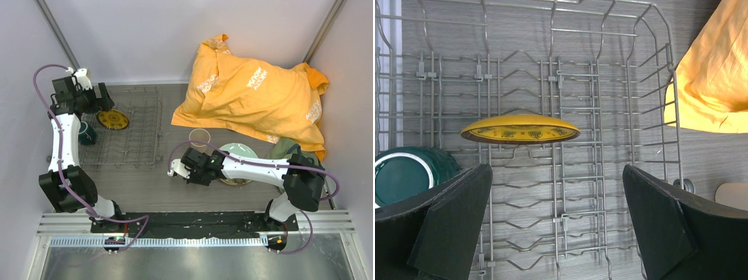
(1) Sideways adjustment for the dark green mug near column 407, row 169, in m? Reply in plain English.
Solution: Something like 0.169 m to the left.
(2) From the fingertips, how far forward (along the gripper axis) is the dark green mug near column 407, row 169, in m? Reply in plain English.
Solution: 0.057 m along the approach axis.
